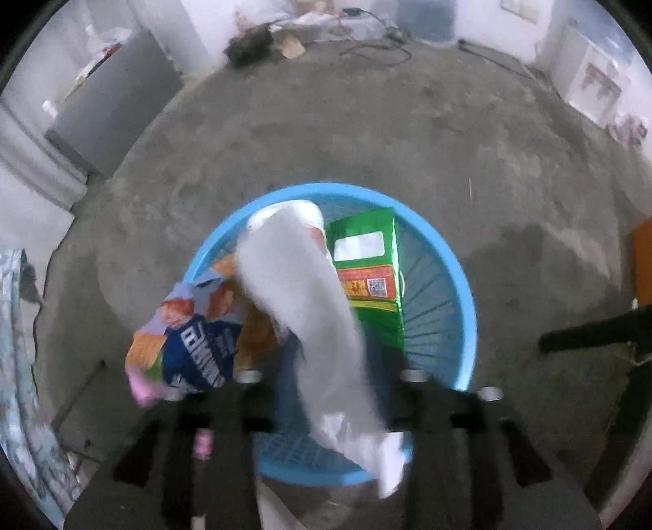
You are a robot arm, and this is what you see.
Tell which is farther away: the spot at pixel 347,191 or the spot at pixel 134,325.
[1] the spot at pixel 134,325 [2] the spot at pixel 347,191
1
Is the distance from the camera to the spot at pixel 479,325 greater than the distance to the spot at pixel 207,197?
[1] Yes [2] No
2
In terms of depth, which comes first from the camera: the spot at pixel 410,129 or the spot at pixel 250,99?
[1] the spot at pixel 250,99 [2] the spot at pixel 410,129
2
From the camera, how far is the spot at pixel 470,221?
[1] 41cm [2] 12cm [3] 23cm
1
how far between the spot at pixel 347,191 and the spot at pixel 410,129
[1] 155cm [2] 41cm [3] 80cm
2
